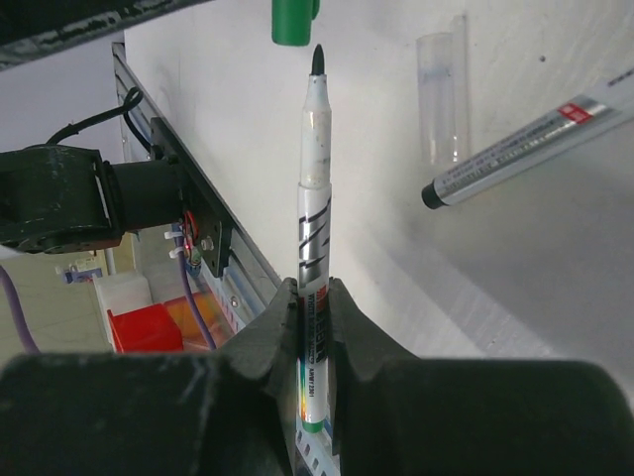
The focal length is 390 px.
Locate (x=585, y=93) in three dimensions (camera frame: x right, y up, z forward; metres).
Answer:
(0.062, 0.034, 0.089)

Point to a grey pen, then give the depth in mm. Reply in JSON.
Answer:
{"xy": [535, 140], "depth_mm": 98}

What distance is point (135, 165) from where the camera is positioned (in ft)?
1.13

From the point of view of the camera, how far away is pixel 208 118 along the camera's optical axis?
298 mm

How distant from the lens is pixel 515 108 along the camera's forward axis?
10.8cm

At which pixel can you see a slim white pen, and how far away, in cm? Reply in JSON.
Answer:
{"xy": [314, 188], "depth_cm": 10.8}

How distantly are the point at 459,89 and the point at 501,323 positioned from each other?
3.00 inches

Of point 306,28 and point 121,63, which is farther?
point 121,63

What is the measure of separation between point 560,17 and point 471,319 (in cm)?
9.3

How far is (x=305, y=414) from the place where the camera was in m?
0.14

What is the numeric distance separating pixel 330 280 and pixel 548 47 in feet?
0.31

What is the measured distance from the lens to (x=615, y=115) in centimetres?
8.4

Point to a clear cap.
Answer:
[443, 94]

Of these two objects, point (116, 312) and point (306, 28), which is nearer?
point (306, 28)

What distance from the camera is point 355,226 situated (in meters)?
0.18

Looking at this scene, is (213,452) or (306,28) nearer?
(213,452)

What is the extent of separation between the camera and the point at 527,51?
103 millimetres

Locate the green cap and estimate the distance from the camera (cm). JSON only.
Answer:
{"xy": [292, 21], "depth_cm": 10.1}

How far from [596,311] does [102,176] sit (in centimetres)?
34.3

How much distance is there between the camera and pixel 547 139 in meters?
0.10

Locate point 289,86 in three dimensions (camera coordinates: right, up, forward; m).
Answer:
(-0.015, 0.079, 0.199)
